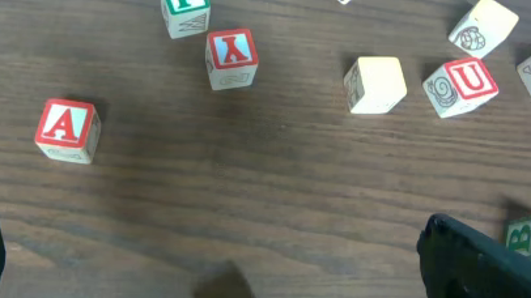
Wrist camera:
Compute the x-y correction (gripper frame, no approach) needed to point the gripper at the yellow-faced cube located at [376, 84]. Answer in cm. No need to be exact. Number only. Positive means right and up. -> [11, -5]
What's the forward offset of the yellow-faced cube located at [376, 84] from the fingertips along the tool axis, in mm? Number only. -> 187
